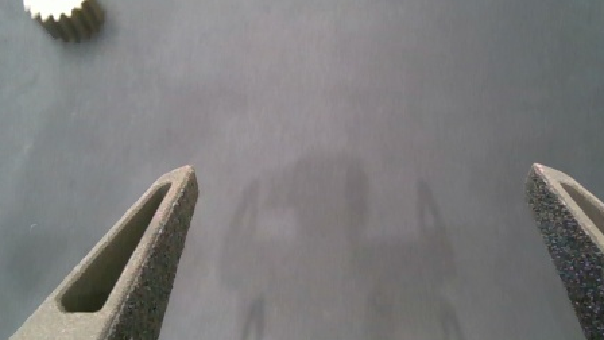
**What's the camera depth reading for the spot at 232,163? Measure in centimetres.**
27.1

**what depth is the spot at 355,104 at
Measure in centimetres.**
28.7

**Need to know the nearer one: the spot at 57,184 or the spot at 468,27.**
spot at 57,184

**Can you tell how far the spot at 128,8 is from the camera? Measure in centimetres.**
32.8

**Give the depth of the spot at 6,313 relative to the camera. Measure in centimetres.**
23.7

